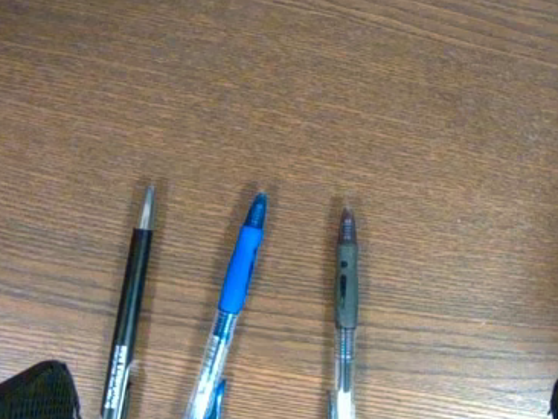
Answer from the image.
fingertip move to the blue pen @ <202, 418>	Left: 6 centimetres, down: 11 centimetres and forward: 9 centimetres.
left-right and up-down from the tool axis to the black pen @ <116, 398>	Left: 9 centimetres and down: 10 centimetres.
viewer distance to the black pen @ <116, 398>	22 centimetres.
